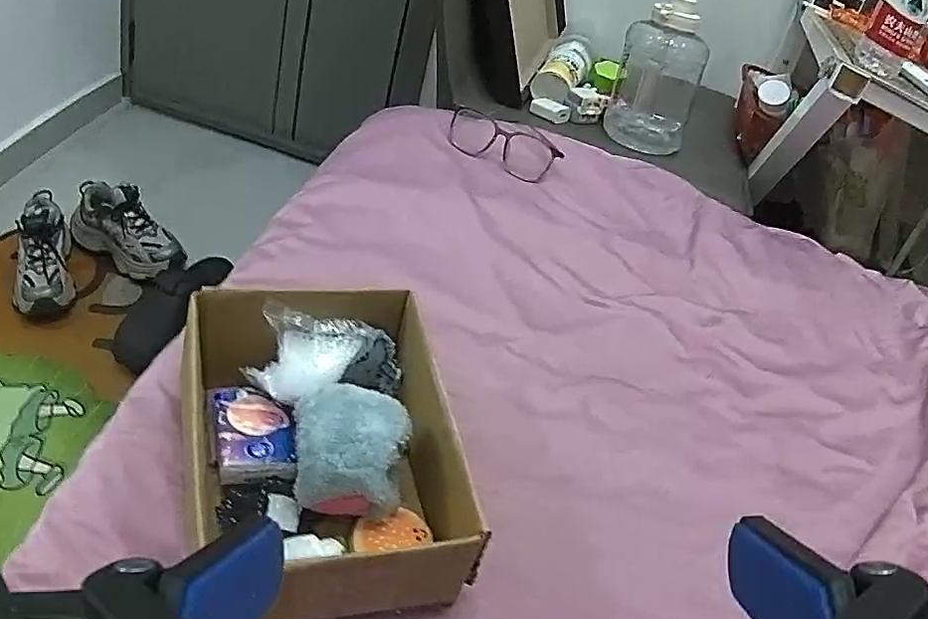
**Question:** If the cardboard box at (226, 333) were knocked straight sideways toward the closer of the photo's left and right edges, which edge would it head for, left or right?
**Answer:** left

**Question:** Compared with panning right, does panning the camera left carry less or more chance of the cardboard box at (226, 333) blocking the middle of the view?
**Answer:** more

